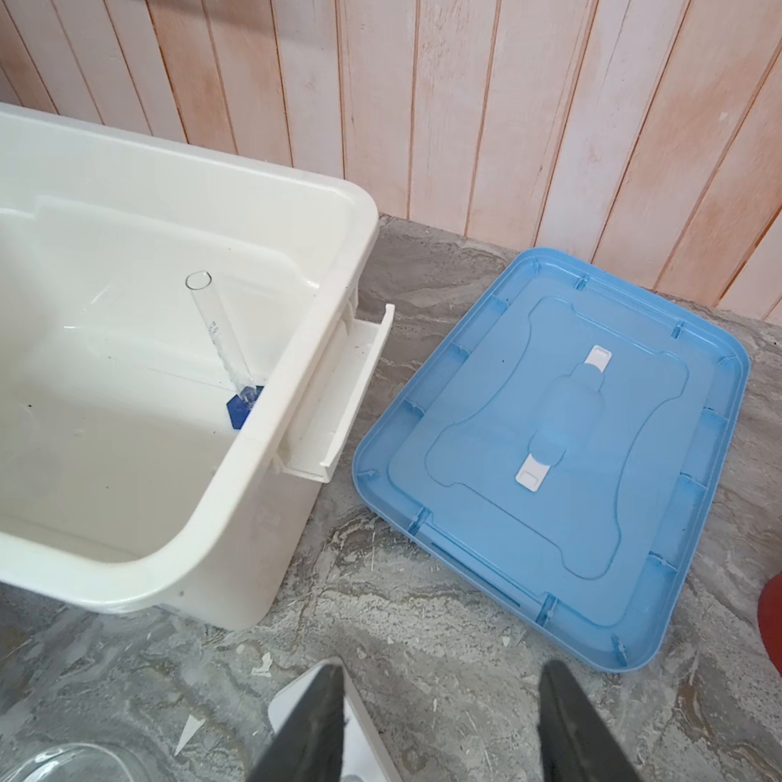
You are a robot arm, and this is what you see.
- Is the blue lid at pixel (542,457) inside 50 cm of the manipulator's finger tips?
Options: Yes | No
- Yes
